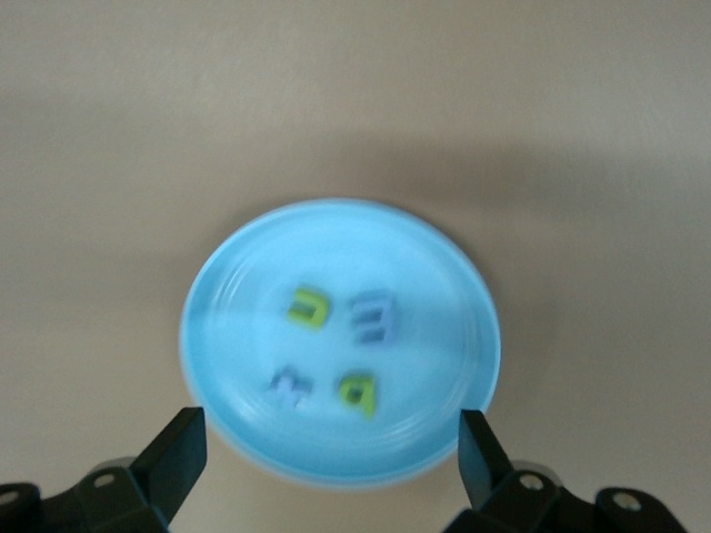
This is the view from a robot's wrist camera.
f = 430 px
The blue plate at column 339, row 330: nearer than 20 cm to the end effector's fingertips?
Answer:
yes
